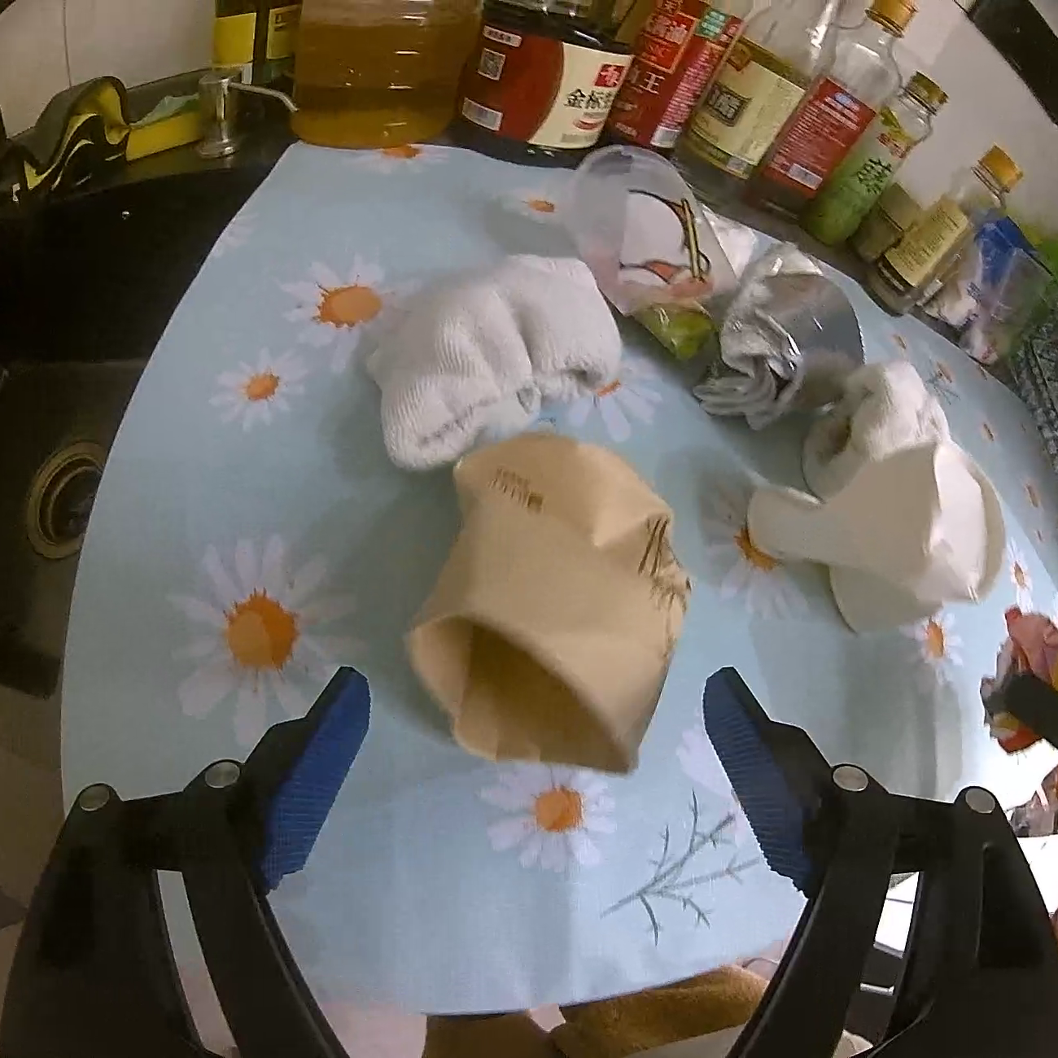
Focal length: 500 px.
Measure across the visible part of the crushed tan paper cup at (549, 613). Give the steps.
Real span ≈ 8.7 cm
Endpoints: (509, 762), (596, 446)
Apparent span = √((596 - 509)² + (762 - 446)²) = 328 px
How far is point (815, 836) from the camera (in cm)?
6.0
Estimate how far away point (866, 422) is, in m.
0.159
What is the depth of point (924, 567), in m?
0.119
